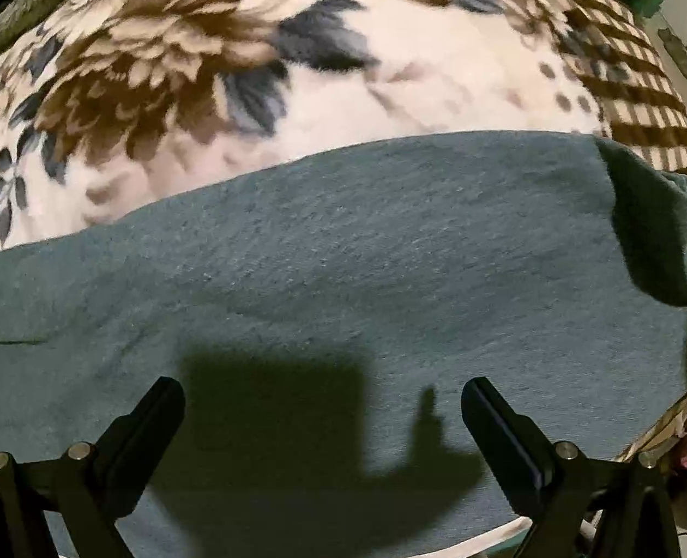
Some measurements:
Prompt: For this image, determine the depth of the flowered blanket at pixel (189, 47). Measure in centimeters. Use a full sentence.
Response: From the lens, the flowered blanket at pixel (189, 47) is about 23.0 cm away.

Prompt: Estimate the camera's range to the surface at (586, 111). Measure in centimeters. Use a full sentence.
Response: Looking through the camera, the surface at (586, 111) is about 26.4 cm away.

Prompt: What is the distance between the camera and the surface at (398, 97), in centimeters? Use a full sentence.
Response: The distance between the camera and the surface at (398, 97) comes out to 23.9 cm.

